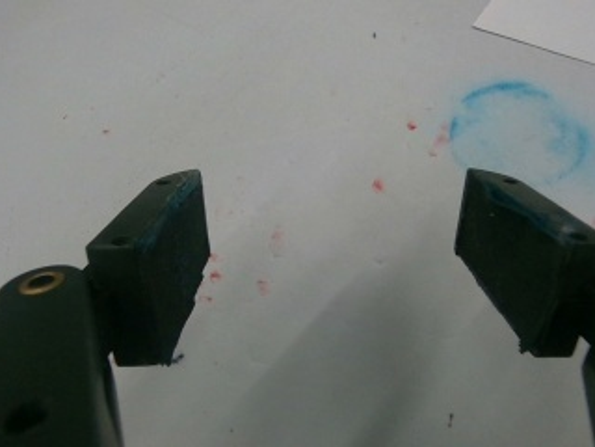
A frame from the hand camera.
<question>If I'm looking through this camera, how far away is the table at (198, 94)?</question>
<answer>About 19.7 cm.</answer>
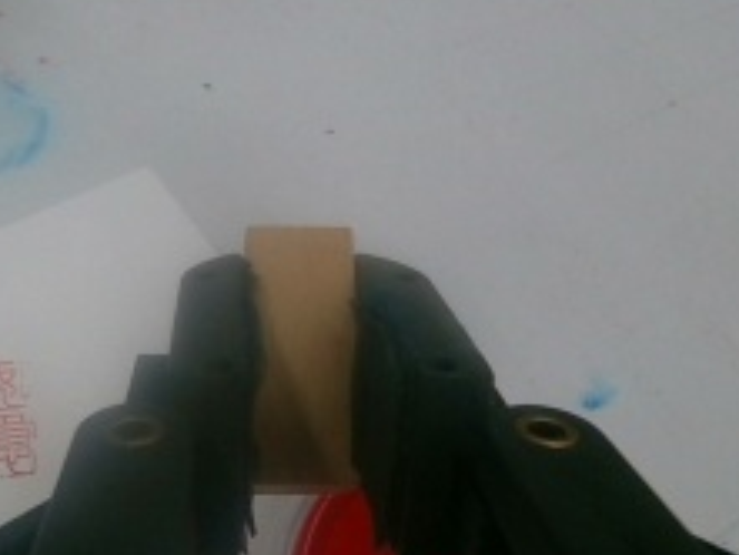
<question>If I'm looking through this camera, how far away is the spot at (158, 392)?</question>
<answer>About 7.8 cm.</answer>
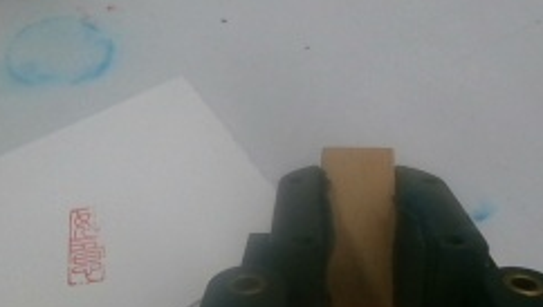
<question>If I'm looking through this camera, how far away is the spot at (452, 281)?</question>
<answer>About 7.3 cm.</answer>
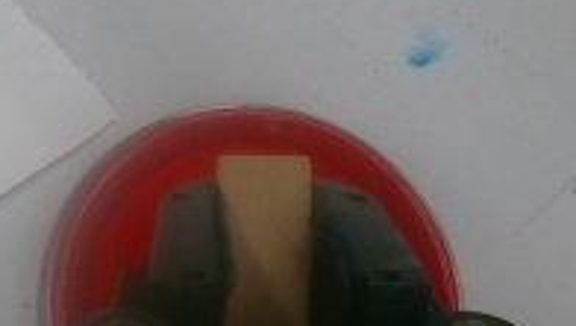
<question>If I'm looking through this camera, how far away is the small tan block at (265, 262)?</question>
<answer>About 9.5 cm.</answer>
